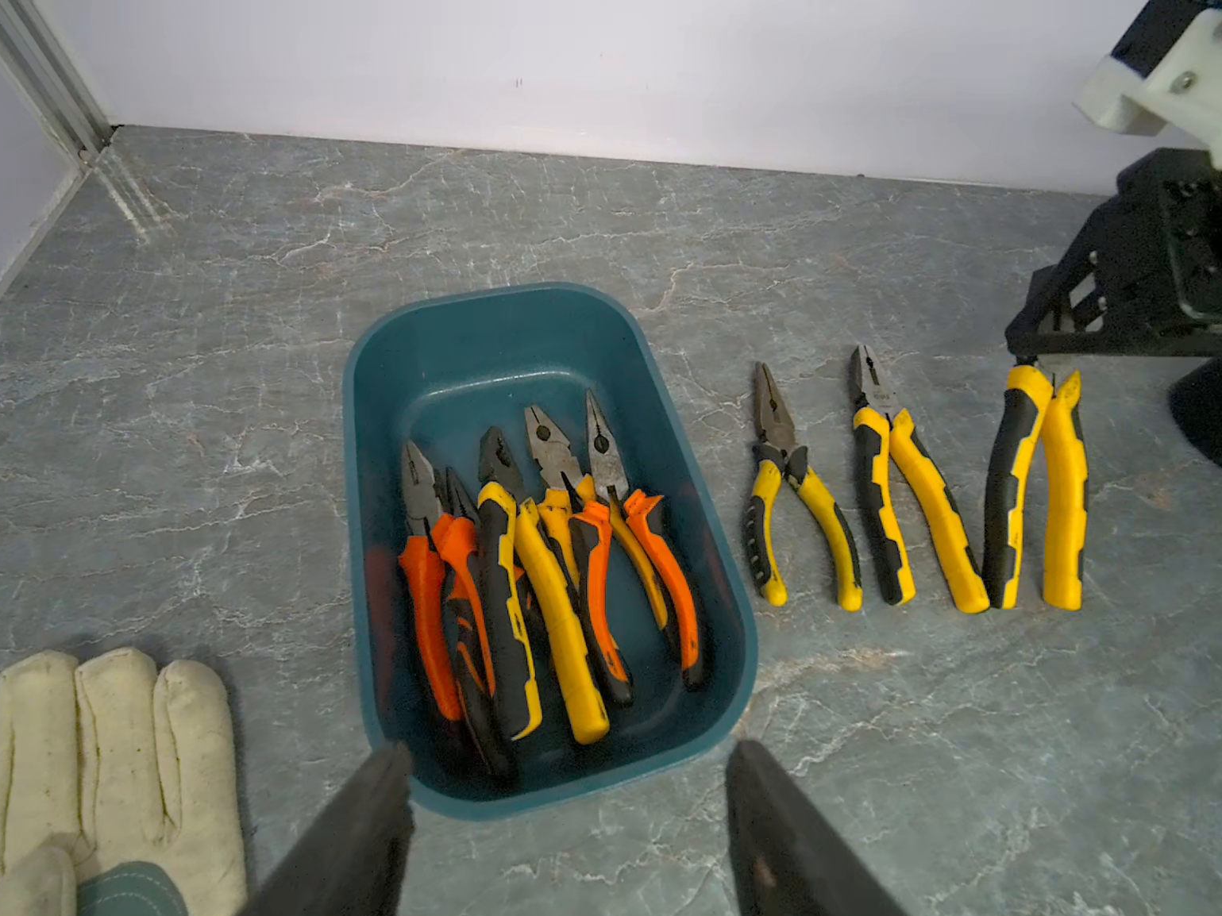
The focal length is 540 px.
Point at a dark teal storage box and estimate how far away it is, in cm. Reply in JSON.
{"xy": [451, 362], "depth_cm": 33.9}
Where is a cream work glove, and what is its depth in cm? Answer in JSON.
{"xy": [59, 821], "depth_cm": 22.9}
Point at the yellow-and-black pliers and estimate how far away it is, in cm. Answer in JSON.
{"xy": [1038, 418], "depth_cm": 28.4}
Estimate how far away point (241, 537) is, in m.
0.305
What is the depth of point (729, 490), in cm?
33.4
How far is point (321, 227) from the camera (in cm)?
42.8
